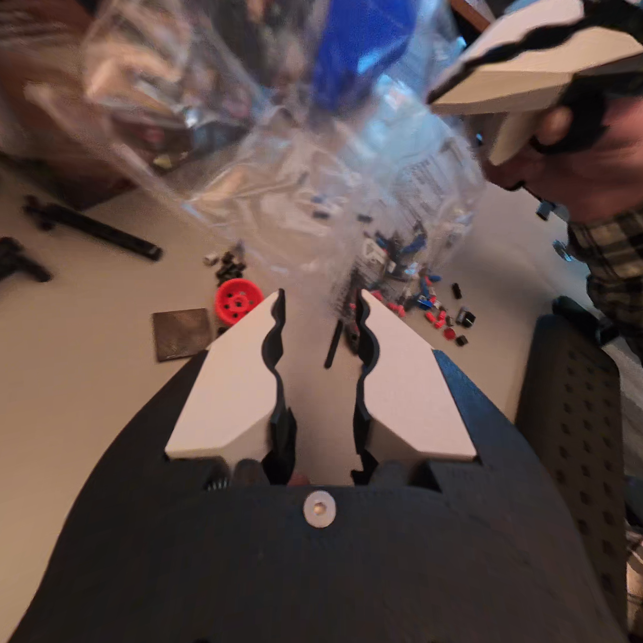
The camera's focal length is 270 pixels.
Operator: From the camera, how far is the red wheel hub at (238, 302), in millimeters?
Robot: 184
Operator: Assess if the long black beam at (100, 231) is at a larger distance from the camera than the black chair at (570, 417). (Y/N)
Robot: N
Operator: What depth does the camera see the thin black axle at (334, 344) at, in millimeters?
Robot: 206
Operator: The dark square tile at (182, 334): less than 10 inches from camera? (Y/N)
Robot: Y
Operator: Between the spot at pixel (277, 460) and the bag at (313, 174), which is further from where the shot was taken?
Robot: bag at (313, 174)
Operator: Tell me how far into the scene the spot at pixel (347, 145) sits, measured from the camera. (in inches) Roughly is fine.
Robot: 12
